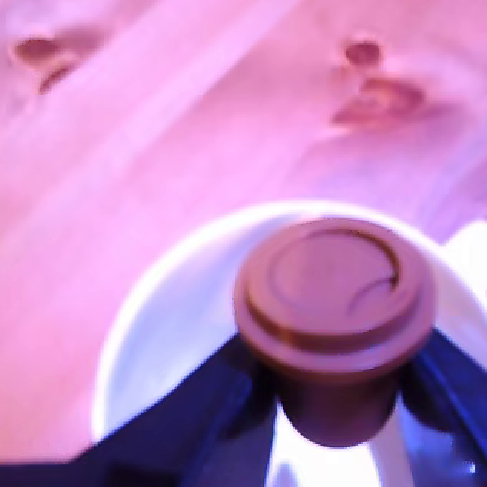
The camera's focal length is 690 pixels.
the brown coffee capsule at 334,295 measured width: 2.6 cm
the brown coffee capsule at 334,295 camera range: 9.5 cm
